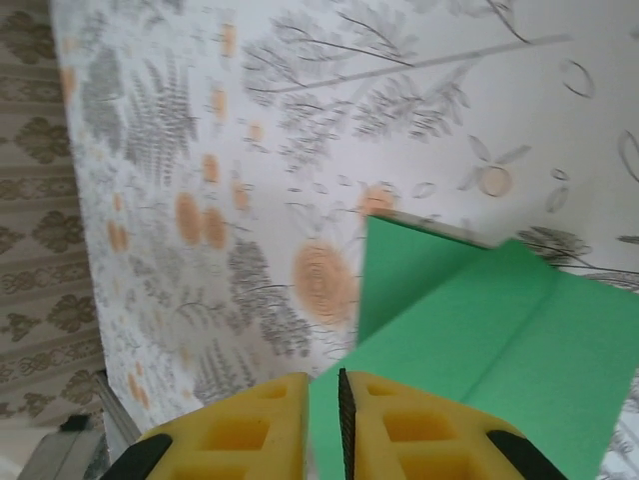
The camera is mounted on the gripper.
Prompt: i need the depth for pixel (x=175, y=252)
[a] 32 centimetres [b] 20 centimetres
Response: a

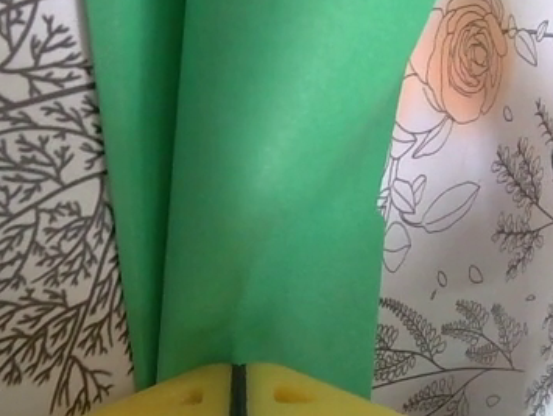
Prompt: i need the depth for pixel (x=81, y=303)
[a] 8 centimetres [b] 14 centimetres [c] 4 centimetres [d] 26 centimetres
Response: a

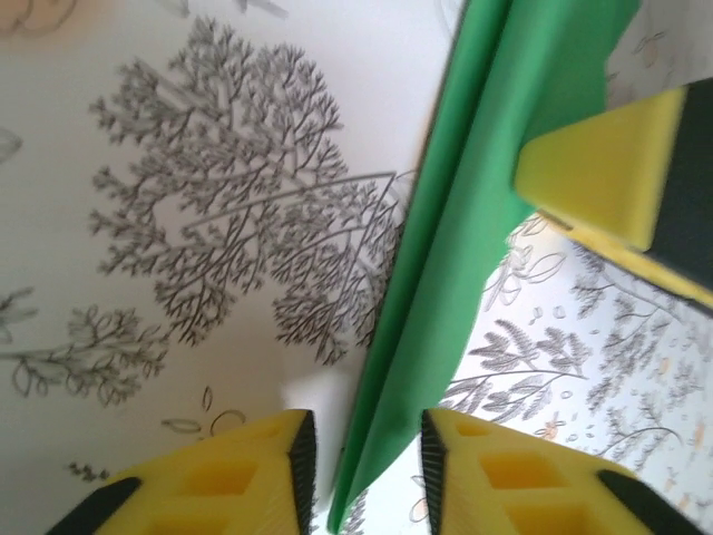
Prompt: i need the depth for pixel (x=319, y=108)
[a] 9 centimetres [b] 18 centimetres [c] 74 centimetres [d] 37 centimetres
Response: a

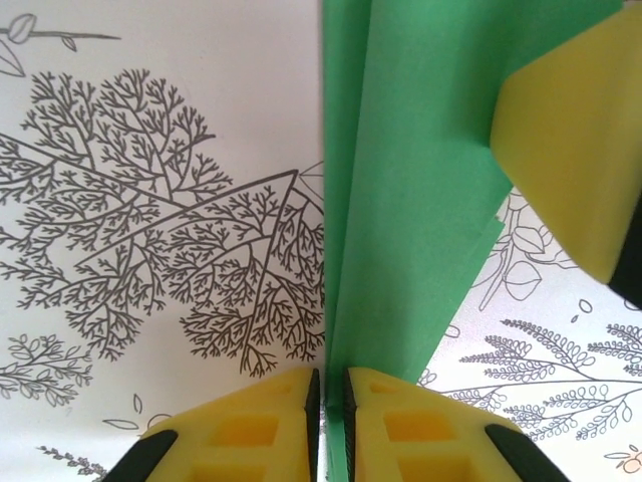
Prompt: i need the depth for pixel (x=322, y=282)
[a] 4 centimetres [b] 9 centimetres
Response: b

